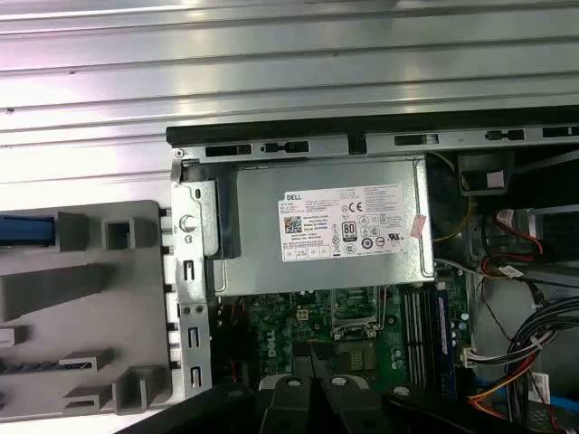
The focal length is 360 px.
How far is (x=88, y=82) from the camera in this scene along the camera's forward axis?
1.255 feet

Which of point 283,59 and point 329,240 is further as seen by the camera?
point 283,59

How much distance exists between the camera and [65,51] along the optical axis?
384 millimetres

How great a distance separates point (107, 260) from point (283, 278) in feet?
0.776

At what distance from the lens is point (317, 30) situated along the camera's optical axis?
1.280 feet

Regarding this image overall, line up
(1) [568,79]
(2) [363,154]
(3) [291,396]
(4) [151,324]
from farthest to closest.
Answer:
(1) [568,79], (4) [151,324], (2) [363,154], (3) [291,396]

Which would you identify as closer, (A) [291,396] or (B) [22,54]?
(A) [291,396]

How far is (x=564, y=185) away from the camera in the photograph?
254 millimetres

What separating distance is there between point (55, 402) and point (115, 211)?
0.669ft

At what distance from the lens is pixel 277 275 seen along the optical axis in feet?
0.718

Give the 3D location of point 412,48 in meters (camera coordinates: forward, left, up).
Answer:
(0.392, -0.137, 0.190)

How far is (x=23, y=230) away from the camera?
0.293m

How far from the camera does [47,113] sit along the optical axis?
1.249ft

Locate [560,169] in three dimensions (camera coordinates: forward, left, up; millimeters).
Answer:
(256, -197, 37)

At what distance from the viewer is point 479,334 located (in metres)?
0.365

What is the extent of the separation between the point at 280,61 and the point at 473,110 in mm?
237

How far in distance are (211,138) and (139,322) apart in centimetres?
24.5

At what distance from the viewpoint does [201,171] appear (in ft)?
0.689

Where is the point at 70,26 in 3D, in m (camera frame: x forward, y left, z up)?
(0.385, 0.235, 0.211)

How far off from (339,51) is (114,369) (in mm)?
410

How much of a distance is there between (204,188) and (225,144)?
2.9cm

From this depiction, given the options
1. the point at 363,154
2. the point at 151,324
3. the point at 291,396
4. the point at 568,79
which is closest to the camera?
the point at 291,396

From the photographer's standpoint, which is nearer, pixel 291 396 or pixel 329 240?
pixel 291 396
